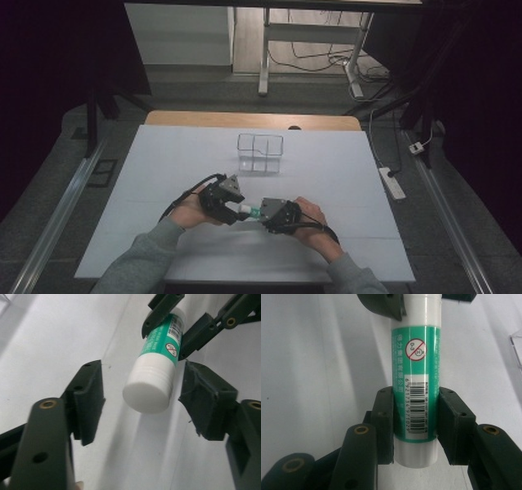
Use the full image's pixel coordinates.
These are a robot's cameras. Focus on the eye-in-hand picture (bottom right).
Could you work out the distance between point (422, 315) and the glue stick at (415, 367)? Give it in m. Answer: 0.021m
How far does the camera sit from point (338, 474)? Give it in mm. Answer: 46mm
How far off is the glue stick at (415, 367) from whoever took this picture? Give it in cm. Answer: 7.4cm
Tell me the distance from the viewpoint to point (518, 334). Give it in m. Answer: 0.202m
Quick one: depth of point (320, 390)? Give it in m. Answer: 0.123m
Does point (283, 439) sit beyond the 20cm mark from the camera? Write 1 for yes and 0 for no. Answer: 0
